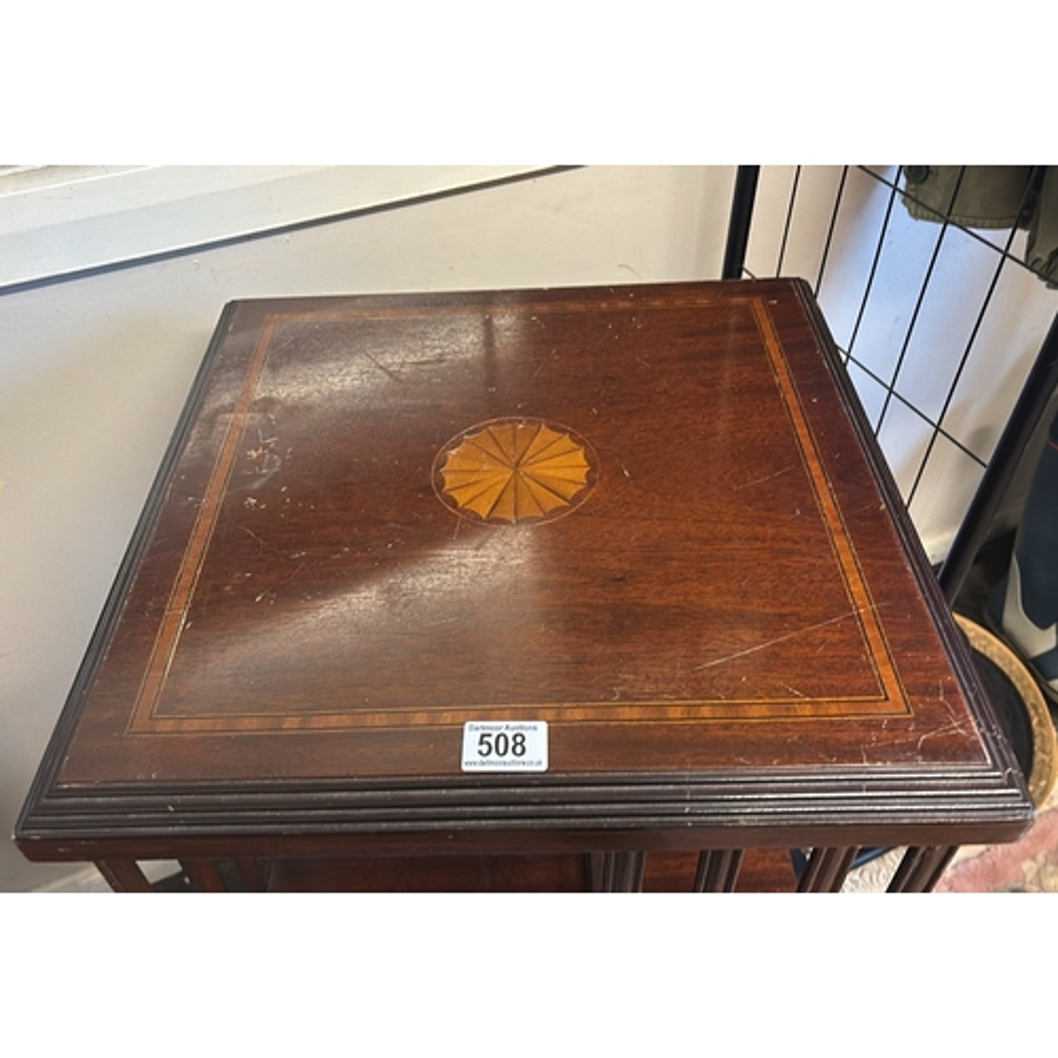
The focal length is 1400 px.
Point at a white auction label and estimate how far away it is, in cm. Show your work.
Pixel: (506, 745)
Opposite edges: (464, 745), (546, 745)
Span in pixels = 546 - 464 = 82 px
Real span: about 3.9 cm
Distance from the camera = focal length * real span / span in pixels = 1400 * 3.9 / 82 = 66.6 cm
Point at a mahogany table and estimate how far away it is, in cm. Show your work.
Pixel: (523, 610)
Opposite edges: (100, 627), (946, 610)
Span in pixels = sqrt((946 - 100)^2 + (627 - 610)^2) = 846 px
Real span: about 43.4 cm
Distance from the camera = focal length * real span / span in pixels = 1400 * 43.4 / 846 = 71.8 cm
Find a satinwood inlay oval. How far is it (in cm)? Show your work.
Pixel: (515, 470)
Opposite edges: (434, 475), (595, 468)
Span in pixels = sqrt((595 - 434)^2 + (475 - 468)^2) = 161 px
Real span: about 9.1 cm
Distance from the camera = focal length * real span / span in pixels = 1400 * 9.1 / 161 = 79.1 cm
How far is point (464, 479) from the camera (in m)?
0.790
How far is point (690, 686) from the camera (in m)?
0.679
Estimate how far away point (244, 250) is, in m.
0.944
